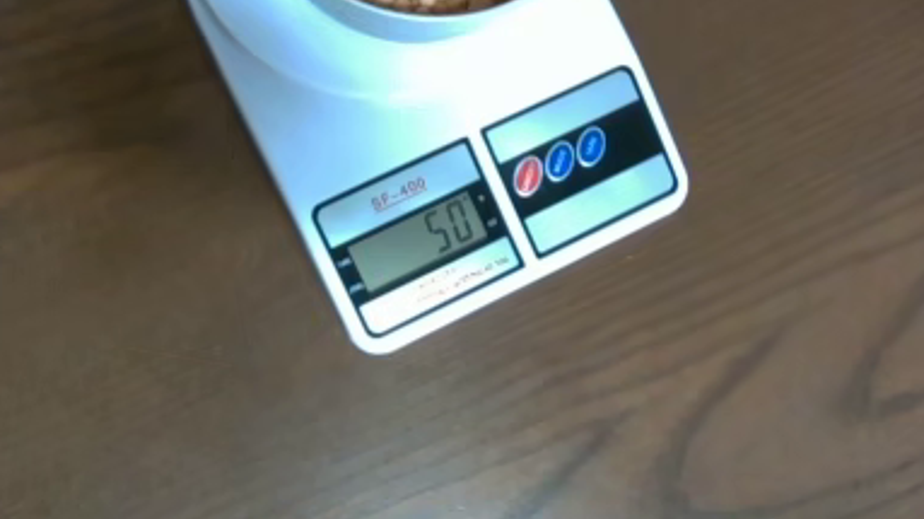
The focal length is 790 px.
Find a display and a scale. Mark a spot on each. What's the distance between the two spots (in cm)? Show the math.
Display: at (433, 232), depth ≈ 30.4 cm
Scale: at (471, 155), depth ≈ 30.5 cm
Offset across the image ≈ 3.4 cm
Depth offset = 30.5 - 30.4 = 0.1 cm
Total distance = √(offset across the image² + depth offset²) = √(3.4² + 0.1²) = 3.4 cm
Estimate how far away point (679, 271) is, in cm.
33.3
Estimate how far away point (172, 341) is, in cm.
30.7
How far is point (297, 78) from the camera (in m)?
0.28
